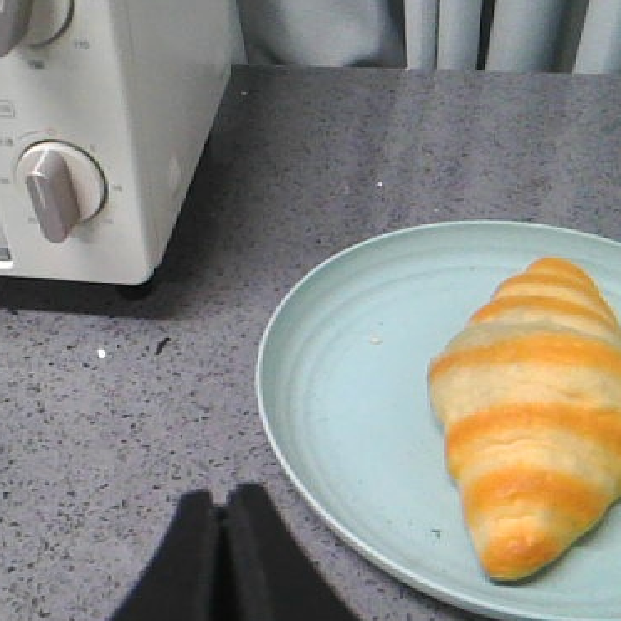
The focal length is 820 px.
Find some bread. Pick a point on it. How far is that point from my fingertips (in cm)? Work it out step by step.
Where the fingertips would meet: pixel (233, 549), depth ≈ 11.7 cm
Bread: pixel (554, 410), depth ≈ 27.1 cm
Forward = object depth − fingertip depth = 27.1 − 11.7 = 15.4 cm
Right of the fingertips ≈ 10.7 cm
Down from the fingertips ≈ -0.4 cm
Total distance = √(forward² + right² + down²) = √(15.4² + 10.7² + (-0.4)²) = 18.8 cm
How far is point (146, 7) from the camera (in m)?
0.316
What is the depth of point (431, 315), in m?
0.369
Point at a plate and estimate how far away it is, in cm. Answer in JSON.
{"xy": [354, 335], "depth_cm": 36.0}
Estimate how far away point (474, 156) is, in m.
0.478
